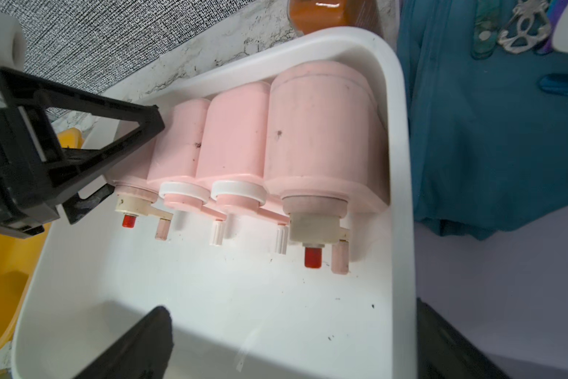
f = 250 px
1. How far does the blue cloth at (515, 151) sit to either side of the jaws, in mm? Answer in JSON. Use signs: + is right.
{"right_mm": 109}
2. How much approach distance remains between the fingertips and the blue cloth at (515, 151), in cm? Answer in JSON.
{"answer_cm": 5.1}
